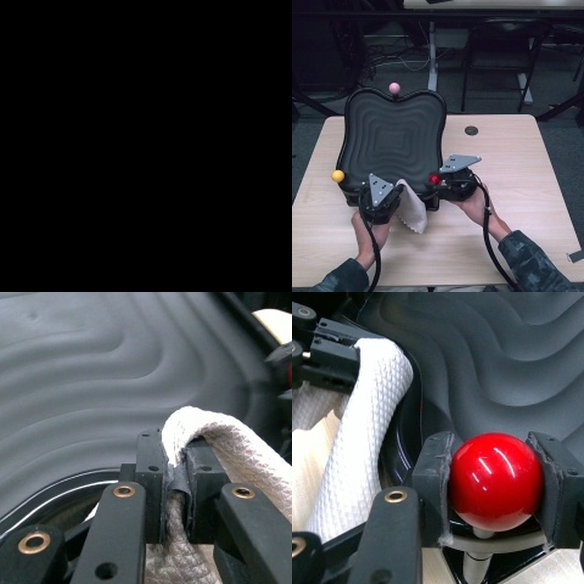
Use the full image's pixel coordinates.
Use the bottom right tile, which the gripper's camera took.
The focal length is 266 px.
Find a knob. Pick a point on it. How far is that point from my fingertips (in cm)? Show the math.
Where the fingertips would meet: at (487, 453), depth ≈ 11.2 cm
Knob: at (497, 480), depth ≈ 6.9 cm
Ahead = object depth - fingertip depth = 6.9 - 11.2 = -4.3 cm
Right of the fingertips ≈ -0.1 cm
Down from the fingertips ≈ 0.5 cm
Distance = √(ahead² + right² + down²) = √((-4.3)² + (-0.1)² + 0.5²) = 4.3 cm
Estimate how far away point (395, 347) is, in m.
0.12
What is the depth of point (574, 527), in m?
0.07
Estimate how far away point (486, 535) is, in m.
0.09
